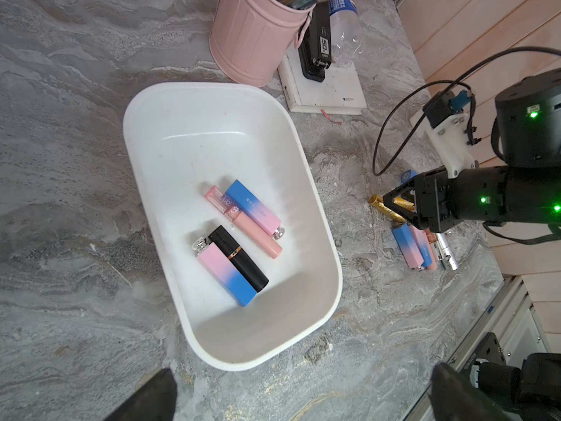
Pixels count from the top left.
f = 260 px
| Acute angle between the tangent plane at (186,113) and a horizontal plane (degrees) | 80° |
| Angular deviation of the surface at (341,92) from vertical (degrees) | 89° |
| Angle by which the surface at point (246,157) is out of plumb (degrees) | 87° |
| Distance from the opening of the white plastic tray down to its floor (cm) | 6.3 cm |
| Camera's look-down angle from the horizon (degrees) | 60° |
